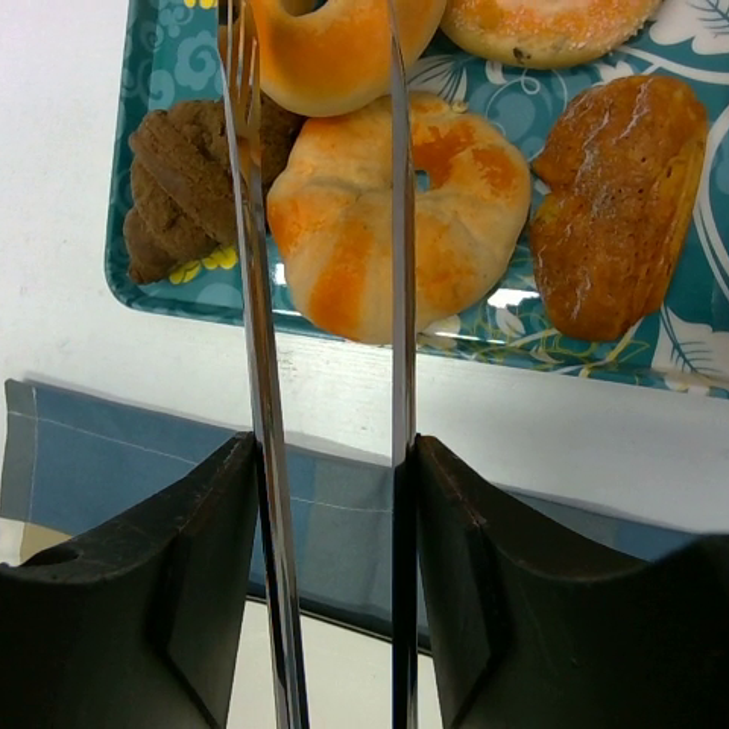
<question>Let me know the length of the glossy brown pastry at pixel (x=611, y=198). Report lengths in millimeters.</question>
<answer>101mm</answer>
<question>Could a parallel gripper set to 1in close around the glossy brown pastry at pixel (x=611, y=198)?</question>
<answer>no</answer>
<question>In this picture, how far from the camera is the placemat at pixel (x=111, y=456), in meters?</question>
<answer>0.332m</answer>
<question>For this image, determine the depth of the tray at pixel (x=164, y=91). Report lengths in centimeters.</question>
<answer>31.2cm</answer>
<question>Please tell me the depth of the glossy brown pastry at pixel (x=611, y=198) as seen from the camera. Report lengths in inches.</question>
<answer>8.7in</answer>
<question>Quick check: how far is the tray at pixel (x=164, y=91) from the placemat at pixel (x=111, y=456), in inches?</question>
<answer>7.8in</answer>
